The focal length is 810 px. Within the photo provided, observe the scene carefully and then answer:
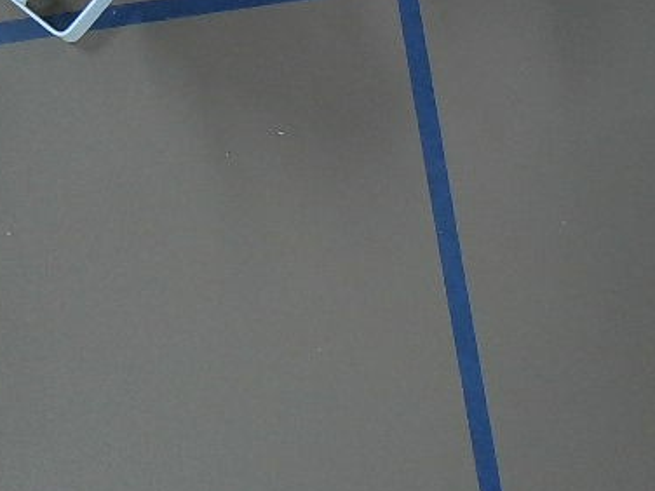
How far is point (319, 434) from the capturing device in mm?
378

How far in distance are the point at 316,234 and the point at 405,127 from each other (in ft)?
0.209

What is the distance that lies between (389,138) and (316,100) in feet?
0.124

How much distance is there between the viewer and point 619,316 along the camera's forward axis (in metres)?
0.373

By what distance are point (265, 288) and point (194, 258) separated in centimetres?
3.5

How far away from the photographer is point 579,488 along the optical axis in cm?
37.9

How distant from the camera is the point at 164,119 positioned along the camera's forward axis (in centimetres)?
36.9

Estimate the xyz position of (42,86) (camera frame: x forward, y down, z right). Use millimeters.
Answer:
(369, -71, -127)

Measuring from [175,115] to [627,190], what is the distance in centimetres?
21.2

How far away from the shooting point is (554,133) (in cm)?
36.8

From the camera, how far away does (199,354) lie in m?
0.376

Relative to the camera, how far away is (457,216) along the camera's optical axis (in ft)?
1.218

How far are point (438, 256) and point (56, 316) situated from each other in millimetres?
173

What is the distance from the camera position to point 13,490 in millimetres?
380

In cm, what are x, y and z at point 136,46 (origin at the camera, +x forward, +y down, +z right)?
(36.7, -9.0, -8.6)

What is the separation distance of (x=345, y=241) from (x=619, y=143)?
136 millimetres

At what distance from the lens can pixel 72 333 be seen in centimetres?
37.5

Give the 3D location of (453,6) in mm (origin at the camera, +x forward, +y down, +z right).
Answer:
(365, -111, 58)
